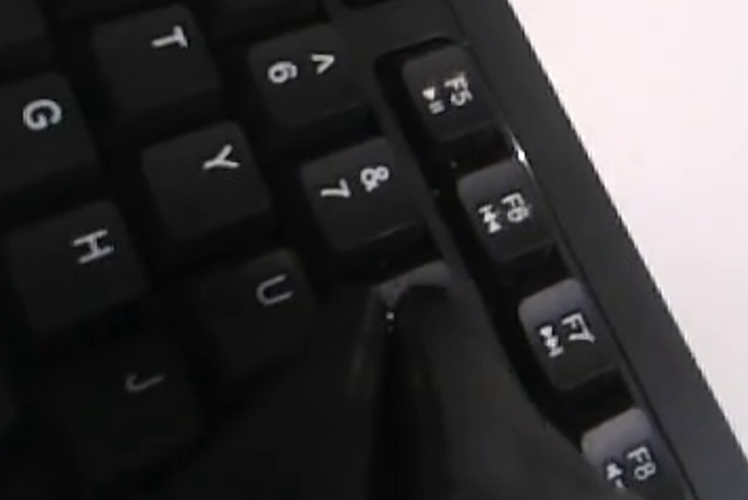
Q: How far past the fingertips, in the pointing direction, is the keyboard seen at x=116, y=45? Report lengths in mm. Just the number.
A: 37
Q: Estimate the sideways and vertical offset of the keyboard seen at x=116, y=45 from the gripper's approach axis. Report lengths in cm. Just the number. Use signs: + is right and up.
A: [-3.7, 3.4]
